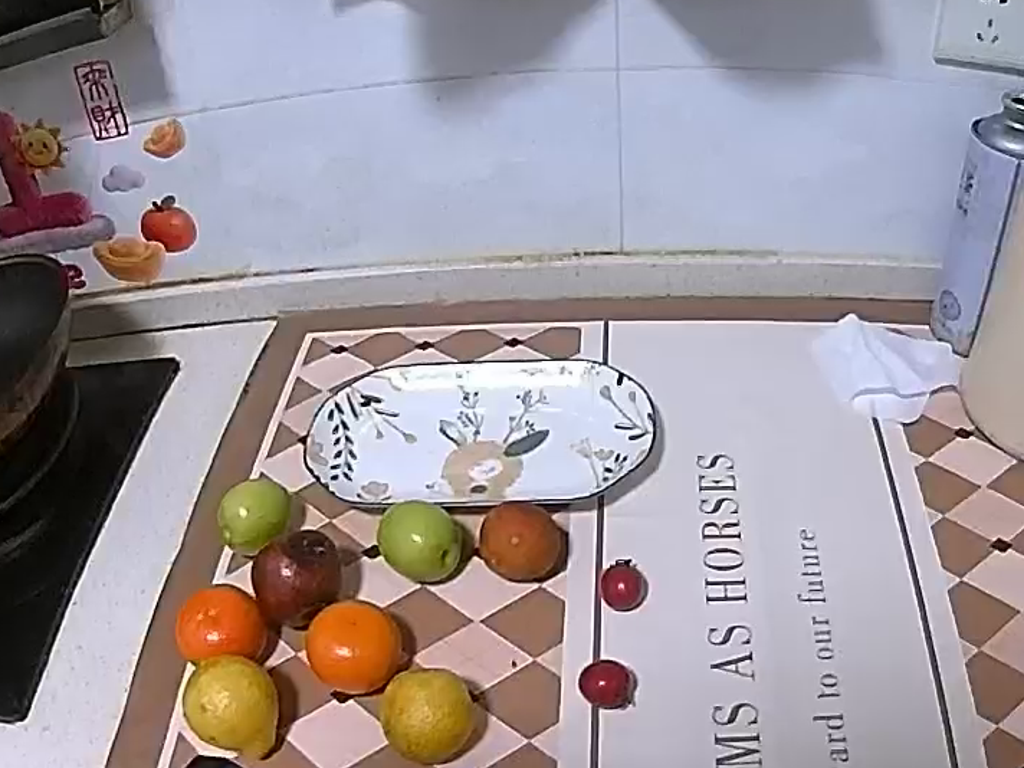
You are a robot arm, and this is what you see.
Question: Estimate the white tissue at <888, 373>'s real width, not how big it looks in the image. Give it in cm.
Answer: In reality, the white tissue at <888, 373> is 11.3 cm wide.

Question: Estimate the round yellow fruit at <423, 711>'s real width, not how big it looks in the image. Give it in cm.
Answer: In reality, the round yellow fruit at <423, 711> is 5.6 cm wide.

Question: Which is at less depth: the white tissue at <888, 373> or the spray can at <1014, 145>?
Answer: Comparing the white tissue at <888, 373> and the spray can at <1014, 145>, the smaller distance from the camera belongs to the spray can.

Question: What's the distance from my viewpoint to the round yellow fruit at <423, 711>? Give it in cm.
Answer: The round yellow fruit at <423, 711> sits 49.3 cm from the camera.

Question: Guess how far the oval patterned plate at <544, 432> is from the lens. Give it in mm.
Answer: The oval patterned plate at <544, 432> lies at roughly 696 mm from the camera.

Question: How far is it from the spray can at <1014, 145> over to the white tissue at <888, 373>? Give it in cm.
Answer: Between the spray can at <1014, 145> and the white tissue at <888, 373>, the distance is 22.4 cm.

